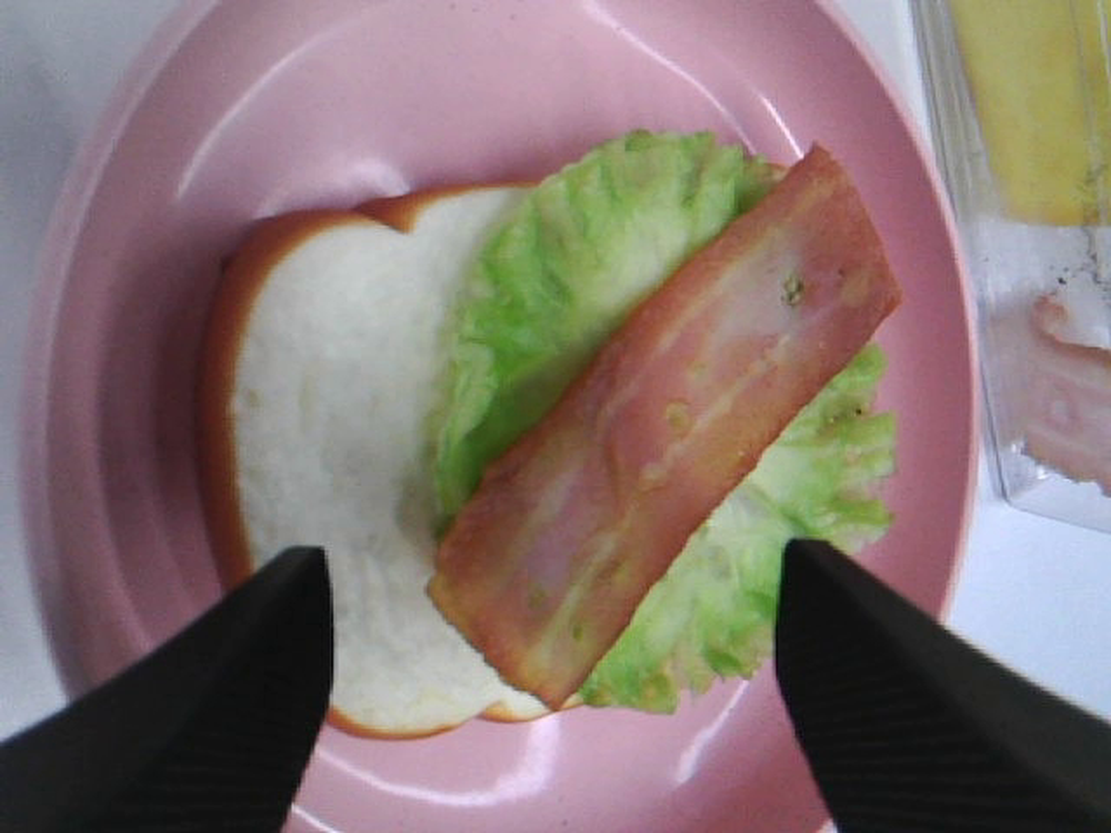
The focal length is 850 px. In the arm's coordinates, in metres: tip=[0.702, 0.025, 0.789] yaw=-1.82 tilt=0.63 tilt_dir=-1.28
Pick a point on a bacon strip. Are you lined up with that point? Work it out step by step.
Bacon strip: at (669, 441)
Going straight down, the gripper lands at: (466, 559)
Offset right in the image ≈ 0.044 m
Offset up in the image ≈ 0.017 m
Image right, in the arm's axes = (cos(yaw), sin(yaw)) = (cos(-1.82), sin(-1.82)) = (-0.247, -0.969)
Image up, in the arm's axes = (-sin(yaw), cos(yaw)) = (0.969, -0.247)
Move = offset right × image right + offset up × image up = 0.044 × (-0.247, -0.969) + 0.017 × (0.969, -0.247) = (0.006, -0.047) m
New position = tip + move = (0.702, 0.025) + (0.006, -0.047) = (0.708, -0.022) m
Length of the move = √(0.006² + (-0.047)²) = 0.047 m
Lined up (within 0.02 m)? 0.047 ≥ 0.02, so no
